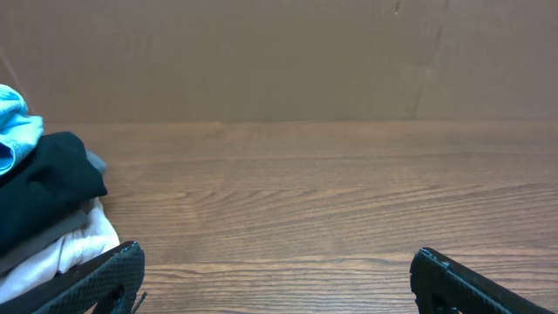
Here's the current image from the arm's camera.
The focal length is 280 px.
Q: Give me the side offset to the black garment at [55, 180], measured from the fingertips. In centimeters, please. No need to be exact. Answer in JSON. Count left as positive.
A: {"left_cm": 19}
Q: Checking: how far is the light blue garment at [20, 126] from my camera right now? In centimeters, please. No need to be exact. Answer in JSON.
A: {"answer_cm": 30}
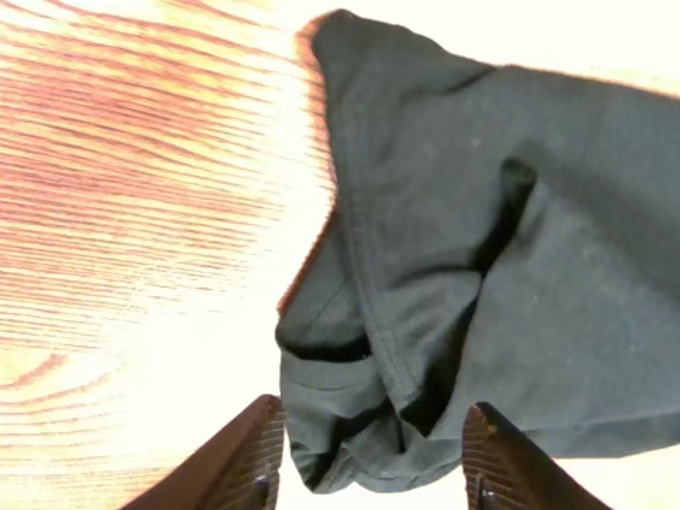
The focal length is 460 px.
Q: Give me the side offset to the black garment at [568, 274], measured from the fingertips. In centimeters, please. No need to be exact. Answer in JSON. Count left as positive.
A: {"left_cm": -9}
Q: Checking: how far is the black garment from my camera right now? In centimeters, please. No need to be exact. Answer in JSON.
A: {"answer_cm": 22}
